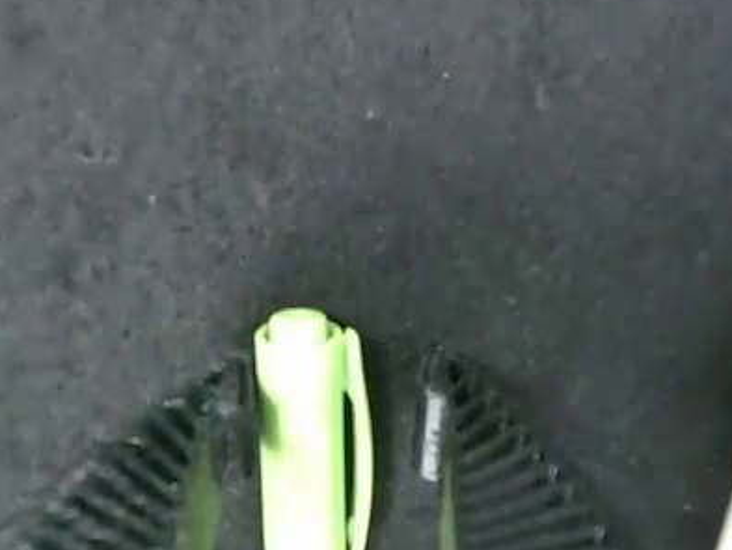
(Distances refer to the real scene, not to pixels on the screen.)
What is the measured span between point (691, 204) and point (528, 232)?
2.2 cm

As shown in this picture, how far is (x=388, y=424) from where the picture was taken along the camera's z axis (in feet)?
0.40

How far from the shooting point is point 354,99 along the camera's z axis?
0.355 ft

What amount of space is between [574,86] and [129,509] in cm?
7.5

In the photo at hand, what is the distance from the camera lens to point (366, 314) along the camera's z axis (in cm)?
11.7

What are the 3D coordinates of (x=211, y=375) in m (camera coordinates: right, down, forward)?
(-0.022, 0.014, 0.120)

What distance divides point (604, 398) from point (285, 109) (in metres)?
0.06

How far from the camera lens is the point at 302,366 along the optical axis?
0.377 feet

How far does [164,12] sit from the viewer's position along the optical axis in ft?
0.34

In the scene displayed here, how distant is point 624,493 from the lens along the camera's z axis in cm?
12.6

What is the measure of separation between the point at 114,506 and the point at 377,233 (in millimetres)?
48

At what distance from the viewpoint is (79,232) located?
113 mm

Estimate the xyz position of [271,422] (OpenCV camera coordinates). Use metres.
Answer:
(-0.013, 0.021, 0.118)

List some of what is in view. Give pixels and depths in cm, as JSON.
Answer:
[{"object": "pen", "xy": [298, 435], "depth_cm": 11.8}]

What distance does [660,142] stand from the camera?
0.11 m
